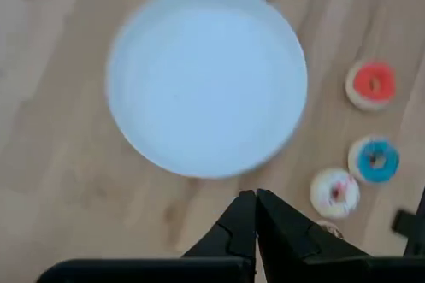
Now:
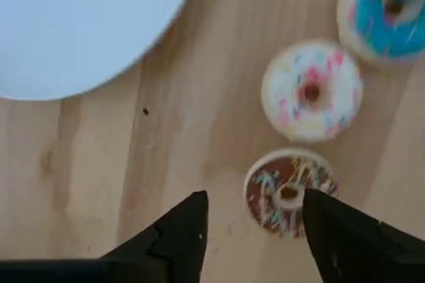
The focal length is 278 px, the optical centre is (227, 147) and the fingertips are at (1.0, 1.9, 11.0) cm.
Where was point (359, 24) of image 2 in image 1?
[359, 165]
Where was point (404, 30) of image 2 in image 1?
[378, 170]
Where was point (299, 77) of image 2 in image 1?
[332, 185]
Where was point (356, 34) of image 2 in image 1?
[357, 169]
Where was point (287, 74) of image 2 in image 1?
[326, 183]
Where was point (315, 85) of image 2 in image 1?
[338, 190]
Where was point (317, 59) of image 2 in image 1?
[341, 178]
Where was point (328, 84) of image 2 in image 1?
[345, 190]
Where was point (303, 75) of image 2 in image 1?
[334, 185]
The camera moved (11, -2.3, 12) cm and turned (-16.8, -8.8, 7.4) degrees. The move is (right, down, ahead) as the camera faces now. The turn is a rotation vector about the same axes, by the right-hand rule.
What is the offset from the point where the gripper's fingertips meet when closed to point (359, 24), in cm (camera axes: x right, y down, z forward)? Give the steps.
In image 1: (359, 165)
Lens distortion: small
With the camera's turn undone = (359, 165) rotated by (16.8, 8.8, -7.4) degrees = (418, 57)
Parallax in x = 418 - 359 = 59 px
Pixels from centre = 418 - 227 = 191 px
Depth = (focal length * move right - pixels from centre * move ahead) / parallax = (278 * 11 - 191 * 12) / 59 = (3058 - 2292) / 59 = 766 / 59 = 13.0 cm
Right of the camera = (x - centre x) * depth / focal length = (359 - 227) * 13.0 / 278 = 6.2 cm
Down from the camera = (y - centre y) * depth / focal length = (24 - 147) * 13.0 / 278 = -5.8 cm
Offset = (right, down, depth) - fingertips = (6.2, -5.8, 13.0) - (1.0, 1.9, 11.0) = (5.2, -7.7, 2.0) cm
Would closing now pinch that exact spot? no
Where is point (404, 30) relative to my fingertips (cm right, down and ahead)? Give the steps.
In image 1: (378, 170)
Lens distortion: small
With the camera's turn undone = (378, 170) rotated by (16.8, 8.8, -7.4) degrees = (441, 60)
Parallax in x = 441 - 404 = 37 px
Pixels from centre = 441 - 227 = 214 px
Depth = (focal length * move right - pixels from centre * move ahead) / parallax = (278 * 11 - 214 * 12) / 37 = (3058 - 2568) / 37 = 490 / 37 = 13.2 cm
Right of the camera ≈ 8.6 cm
Down from the camera ≈ -5.7 cm
Offset = (right, down, depth) - fingertips = (8.6, -5.7, 13.2) - (1.0, 1.9, 11.0) = (7.6, -7.6, 2.2) cm
Would closing now pinch that exact spot? no
